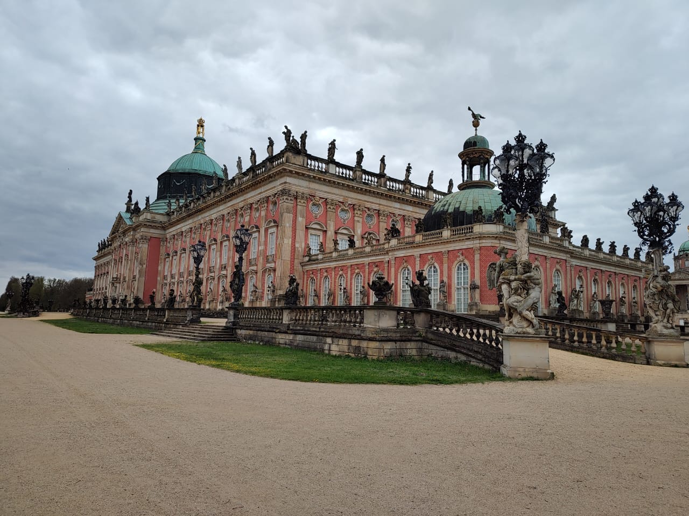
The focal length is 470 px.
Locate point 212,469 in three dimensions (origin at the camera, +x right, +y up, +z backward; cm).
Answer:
(-122, -195, -429)

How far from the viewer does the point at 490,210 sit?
31203 millimetres

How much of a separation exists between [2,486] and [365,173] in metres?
40.4

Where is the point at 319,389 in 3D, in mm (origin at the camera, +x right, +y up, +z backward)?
(-467, -2465, -8680)

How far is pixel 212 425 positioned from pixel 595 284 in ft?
125

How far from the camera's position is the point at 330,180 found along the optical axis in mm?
39625

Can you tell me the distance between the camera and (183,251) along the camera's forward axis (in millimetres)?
54969

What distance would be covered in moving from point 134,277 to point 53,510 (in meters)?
64.1

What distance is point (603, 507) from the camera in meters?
3.65

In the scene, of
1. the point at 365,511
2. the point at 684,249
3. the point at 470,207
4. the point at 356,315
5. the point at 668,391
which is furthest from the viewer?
the point at 684,249

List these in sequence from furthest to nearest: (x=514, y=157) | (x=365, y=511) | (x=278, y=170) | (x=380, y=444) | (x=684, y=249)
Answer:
(x=684, y=249) > (x=278, y=170) > (x=514, y=157) > (x=380, y=444) > (x=365, y=511)

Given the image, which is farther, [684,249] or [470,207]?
[684,249]

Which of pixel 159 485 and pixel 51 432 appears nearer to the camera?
pixel 159 485

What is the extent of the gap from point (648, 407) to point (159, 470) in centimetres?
735

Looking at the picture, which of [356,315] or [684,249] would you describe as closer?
[356,315]

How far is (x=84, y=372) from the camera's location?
10242mm

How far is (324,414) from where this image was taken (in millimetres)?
6613

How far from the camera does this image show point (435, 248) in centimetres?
2991

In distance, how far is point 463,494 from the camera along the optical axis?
152 inches

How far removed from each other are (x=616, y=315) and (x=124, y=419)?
40.9 m

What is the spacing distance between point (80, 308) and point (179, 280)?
1644 cm

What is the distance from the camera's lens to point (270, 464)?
445cm

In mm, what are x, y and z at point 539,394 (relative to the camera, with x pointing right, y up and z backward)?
(3535, -2479, -8453)
